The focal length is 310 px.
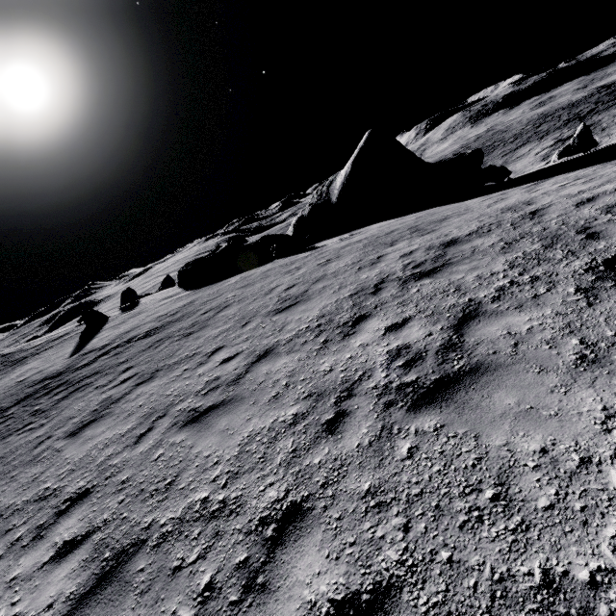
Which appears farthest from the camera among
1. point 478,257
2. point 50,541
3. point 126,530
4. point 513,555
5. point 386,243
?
point 386,243

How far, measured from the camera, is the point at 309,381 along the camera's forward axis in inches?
204

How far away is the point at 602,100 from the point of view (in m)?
46.6

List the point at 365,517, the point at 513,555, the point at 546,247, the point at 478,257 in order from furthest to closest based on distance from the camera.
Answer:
the point at 478,257 → the point at 546,247 → the point at 365,517 → the point at 513,555

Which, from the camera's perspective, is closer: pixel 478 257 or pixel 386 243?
pixel 478 257

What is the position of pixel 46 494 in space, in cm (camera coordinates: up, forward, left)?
(-335, 554, 470)

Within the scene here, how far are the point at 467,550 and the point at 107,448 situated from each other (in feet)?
21.3

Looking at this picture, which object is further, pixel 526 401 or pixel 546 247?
pixel 546 247

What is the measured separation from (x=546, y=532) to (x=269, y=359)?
5.07 metres

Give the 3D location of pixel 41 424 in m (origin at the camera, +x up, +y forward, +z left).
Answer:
(-3.40, 8.95, 7.74)

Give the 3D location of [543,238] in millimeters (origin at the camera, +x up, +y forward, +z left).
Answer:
(1454, 6418, -4904)

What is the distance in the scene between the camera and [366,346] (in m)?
5.46

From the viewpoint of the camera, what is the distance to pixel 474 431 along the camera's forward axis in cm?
314

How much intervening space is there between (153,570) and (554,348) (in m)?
5.13

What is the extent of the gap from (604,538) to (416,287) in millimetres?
5195

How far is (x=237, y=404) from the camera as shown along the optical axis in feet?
18.0

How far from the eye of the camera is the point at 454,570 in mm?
2244

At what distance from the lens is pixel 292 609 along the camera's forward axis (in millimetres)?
2451

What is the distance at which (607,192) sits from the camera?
7.20 m

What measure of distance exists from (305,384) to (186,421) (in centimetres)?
245

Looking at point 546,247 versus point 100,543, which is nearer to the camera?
point 100,543

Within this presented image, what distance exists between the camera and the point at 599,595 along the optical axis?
1857mm

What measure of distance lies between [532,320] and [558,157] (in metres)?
19.3
